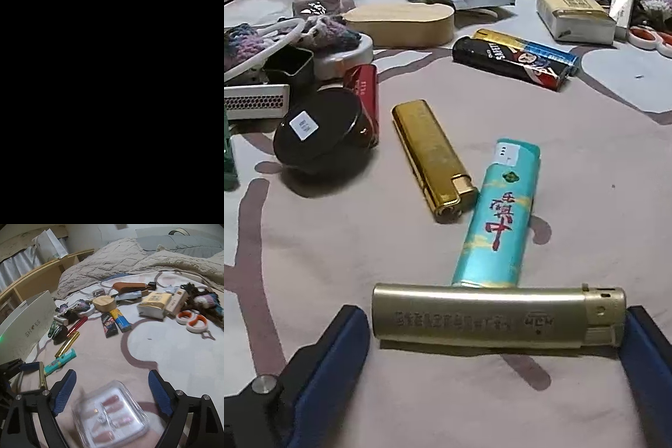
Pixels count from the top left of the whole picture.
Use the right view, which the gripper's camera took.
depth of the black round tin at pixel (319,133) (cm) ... 14.4
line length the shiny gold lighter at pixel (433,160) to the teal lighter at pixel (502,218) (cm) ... 4.5
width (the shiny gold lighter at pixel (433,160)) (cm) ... 2.1
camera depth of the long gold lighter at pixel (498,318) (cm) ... 10.6
